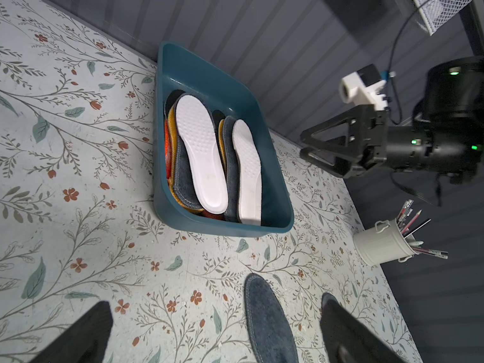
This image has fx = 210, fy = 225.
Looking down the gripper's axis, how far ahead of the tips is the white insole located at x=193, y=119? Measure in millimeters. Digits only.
315
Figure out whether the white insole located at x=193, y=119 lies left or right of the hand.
left
